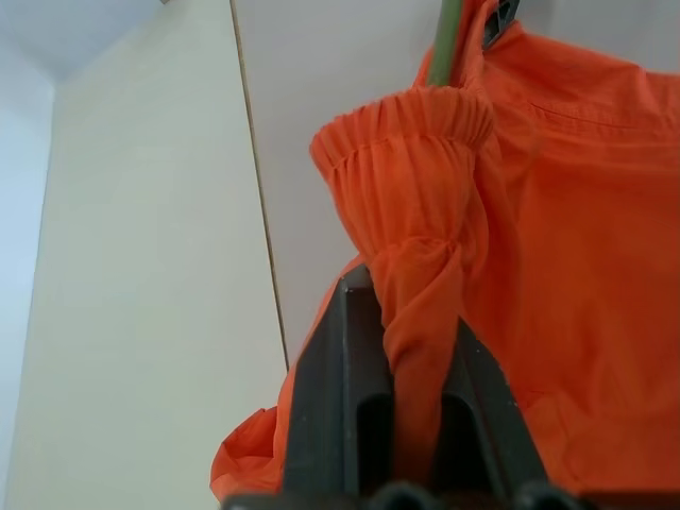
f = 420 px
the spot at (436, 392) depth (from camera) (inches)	2.4
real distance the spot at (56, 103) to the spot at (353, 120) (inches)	33.6
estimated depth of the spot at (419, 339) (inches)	2.4
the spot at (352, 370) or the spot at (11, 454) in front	spot at (352, 370)
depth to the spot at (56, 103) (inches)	28.5
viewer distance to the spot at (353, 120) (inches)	3.0
